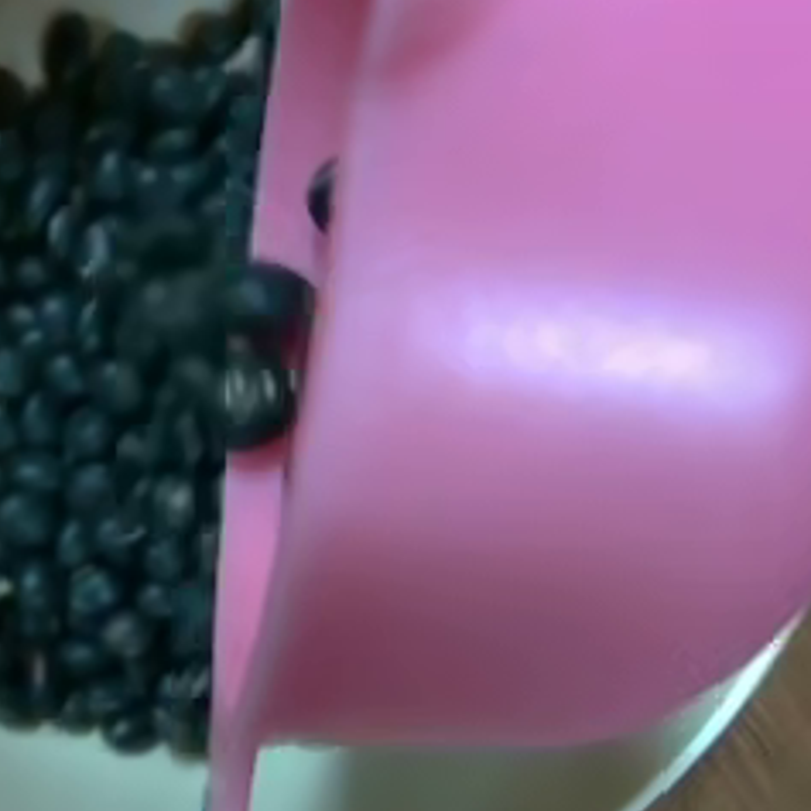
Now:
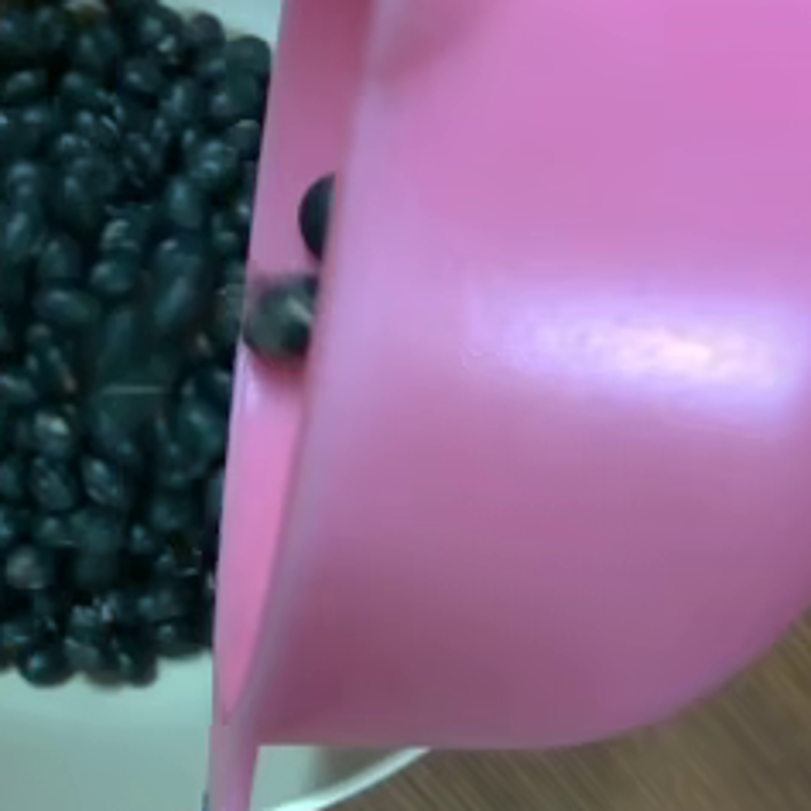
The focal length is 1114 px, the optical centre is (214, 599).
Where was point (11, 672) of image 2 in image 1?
[94, 736]
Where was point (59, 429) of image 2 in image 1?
[175, 498]
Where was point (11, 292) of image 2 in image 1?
[143, 355]
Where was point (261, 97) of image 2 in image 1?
hidden
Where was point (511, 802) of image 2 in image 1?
out of view
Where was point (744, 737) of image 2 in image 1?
out of view
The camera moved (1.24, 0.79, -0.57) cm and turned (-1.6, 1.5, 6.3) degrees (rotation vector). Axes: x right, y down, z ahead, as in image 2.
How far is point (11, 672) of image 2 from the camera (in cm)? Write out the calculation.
Same point in image 1: (94, 736)
Lens distortion: small
With the camera's turn undone = (94, 736) rotated by (1.6, -1.5, -6.3) degrees = (79, 719)
Disparity in x = 79 − 11 = 68 px
Pixels from centre = 79 − 214 = -135 px
Depth = (focal length × move right − pixels from centre × move ahead) / disparity = (1114 × 1.24 − (-135) × (-0.57)) / 68 = (1381.36 − 76.95) / 68 = 1304.41 / 68 = 19.2 cm
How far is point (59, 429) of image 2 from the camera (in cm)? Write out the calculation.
Same point in image 1: (175, 498)
Lens distortion: small
With the camera's turn undone = (175, 498) rotated by (1.6, -1.5, -6.3) degrees = (133, 473)
Disparity in x = 133 − 59 = 74 px
Pixels from centre = 133 − 214 = -81 px
Depth = (focal length × move right − pixels from centre × move ahead) / disparity = (1114 × 1.24 − (-81) × (-0.57)) / 74 = (1381.36 − 46.17) / 74 = 1335.19 / 74 = 18.0 cm
